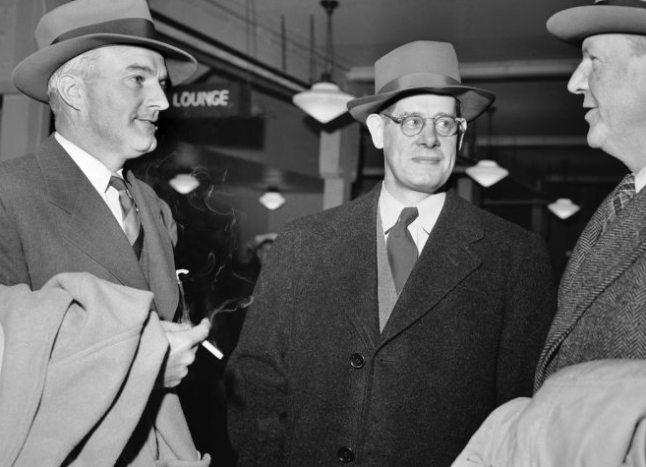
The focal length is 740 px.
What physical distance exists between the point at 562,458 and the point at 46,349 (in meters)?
1.05

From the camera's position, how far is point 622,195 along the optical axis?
193cm

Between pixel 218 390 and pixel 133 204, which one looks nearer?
pixel 133 204

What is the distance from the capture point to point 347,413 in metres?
2.30

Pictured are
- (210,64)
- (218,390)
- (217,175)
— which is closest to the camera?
(218,390)

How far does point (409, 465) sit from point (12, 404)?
3.86ft

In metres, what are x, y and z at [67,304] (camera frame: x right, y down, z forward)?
(-0.55, 0.15, 1.61)

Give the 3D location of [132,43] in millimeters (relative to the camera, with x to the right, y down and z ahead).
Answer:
(-545, -543, 2125)

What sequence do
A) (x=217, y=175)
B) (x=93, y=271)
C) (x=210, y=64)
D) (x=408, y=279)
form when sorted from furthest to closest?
(x=217, y=175) → (x=210, y=64) → (x=408, y=279) → (x=93, y=271)

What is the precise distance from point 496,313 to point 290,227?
768mm

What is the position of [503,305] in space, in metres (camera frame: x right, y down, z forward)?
(0.58, 0.23, 2.36)

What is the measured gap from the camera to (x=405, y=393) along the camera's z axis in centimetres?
226

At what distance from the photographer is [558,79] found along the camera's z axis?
11376 mm

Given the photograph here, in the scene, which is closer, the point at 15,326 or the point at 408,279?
the point at 15,326

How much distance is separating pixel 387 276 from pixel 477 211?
0.39m

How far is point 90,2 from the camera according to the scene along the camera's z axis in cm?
214

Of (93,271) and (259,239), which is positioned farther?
(259,239)

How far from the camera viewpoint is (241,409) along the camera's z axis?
2450 mm

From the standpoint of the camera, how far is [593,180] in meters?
25.1

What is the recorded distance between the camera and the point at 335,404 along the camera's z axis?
7.63 ft

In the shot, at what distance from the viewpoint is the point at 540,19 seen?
910 centimetres

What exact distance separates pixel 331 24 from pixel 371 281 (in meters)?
7.97

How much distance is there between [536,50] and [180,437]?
9.89 metres
